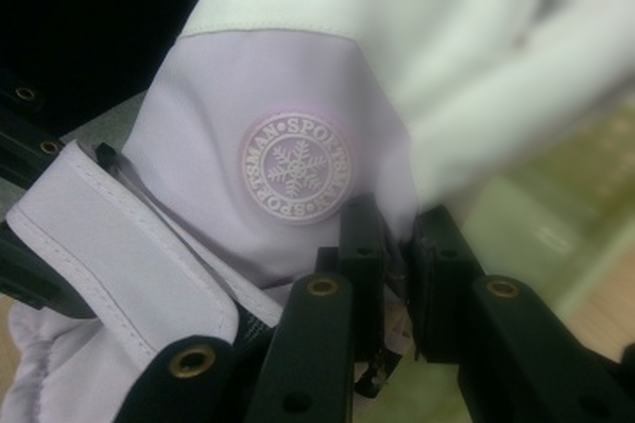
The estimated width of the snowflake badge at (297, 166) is 3 cm.
